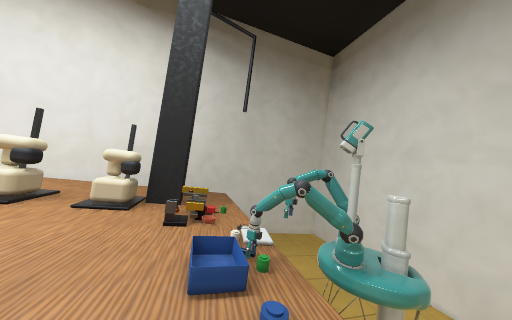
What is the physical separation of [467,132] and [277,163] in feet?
8.828

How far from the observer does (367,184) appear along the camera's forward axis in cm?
305.3

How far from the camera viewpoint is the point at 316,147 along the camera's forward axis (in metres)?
4.227

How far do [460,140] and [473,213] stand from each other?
2.565ft

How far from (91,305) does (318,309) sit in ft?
2.435

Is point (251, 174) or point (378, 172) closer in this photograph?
point (378, 172)

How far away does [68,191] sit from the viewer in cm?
192.6

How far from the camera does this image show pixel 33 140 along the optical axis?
1519 millimetres

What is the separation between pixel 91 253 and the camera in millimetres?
835

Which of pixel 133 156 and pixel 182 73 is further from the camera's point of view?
pixel 182 73

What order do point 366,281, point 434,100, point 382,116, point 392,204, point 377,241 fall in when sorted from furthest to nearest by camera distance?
point 382,116 → point 377,241 → point 434,100 → point 392,204 → point 366,281

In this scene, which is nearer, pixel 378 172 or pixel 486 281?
pixel 486 281

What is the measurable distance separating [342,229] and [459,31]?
3.026 m

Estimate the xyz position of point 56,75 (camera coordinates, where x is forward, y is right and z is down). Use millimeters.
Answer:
(2822, -3068, -1300)

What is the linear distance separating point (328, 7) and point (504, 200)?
3.501m

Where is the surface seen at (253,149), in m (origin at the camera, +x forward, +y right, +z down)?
(3.765, -0.051, -0.215)

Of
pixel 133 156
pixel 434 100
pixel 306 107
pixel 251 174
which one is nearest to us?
pixel 133 156

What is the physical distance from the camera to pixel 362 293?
0.826m

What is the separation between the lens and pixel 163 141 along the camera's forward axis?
192.8 centimetres

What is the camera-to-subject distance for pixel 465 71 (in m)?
2.080

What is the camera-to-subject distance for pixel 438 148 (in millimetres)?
2214

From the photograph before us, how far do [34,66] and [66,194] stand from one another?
2458mm

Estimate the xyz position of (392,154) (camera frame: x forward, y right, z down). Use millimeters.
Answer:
(2730, 2031, -82)
